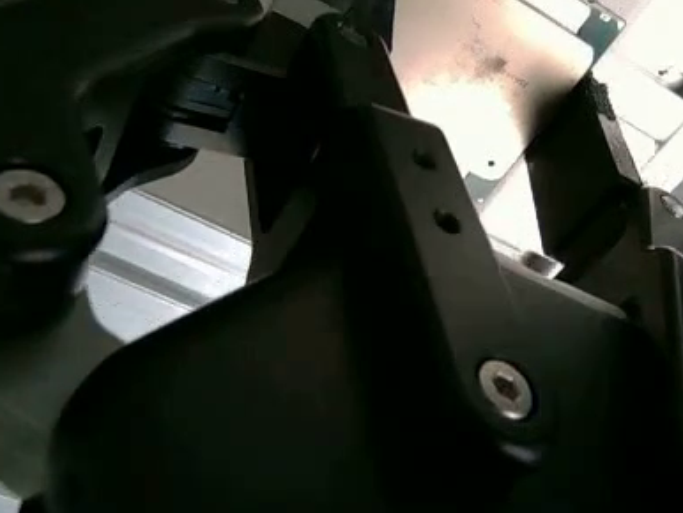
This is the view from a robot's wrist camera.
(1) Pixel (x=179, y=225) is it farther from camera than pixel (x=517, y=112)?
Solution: yes
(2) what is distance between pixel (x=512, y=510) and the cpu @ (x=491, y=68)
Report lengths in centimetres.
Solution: 10.1 cm
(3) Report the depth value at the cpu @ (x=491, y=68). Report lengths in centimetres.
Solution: 14.4 cm
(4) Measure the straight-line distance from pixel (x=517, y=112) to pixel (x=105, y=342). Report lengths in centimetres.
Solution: 10.7 cm
